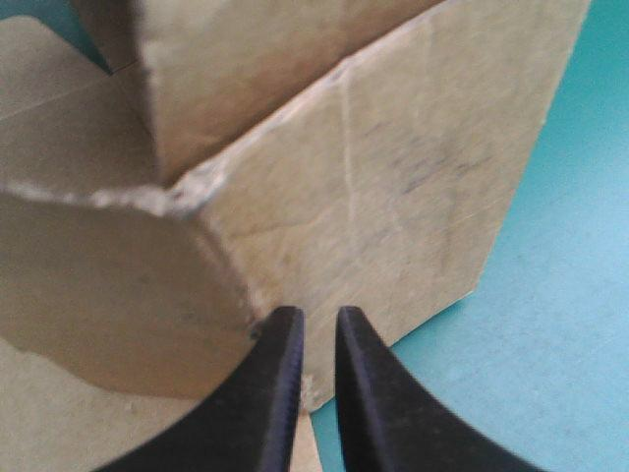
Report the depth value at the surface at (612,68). 35.3 cm from the camera.
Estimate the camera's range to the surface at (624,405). About 22.7 cm.
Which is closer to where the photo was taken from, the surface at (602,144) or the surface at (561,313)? The surface at (561,313), I think.
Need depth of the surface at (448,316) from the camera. 25.4 cm.
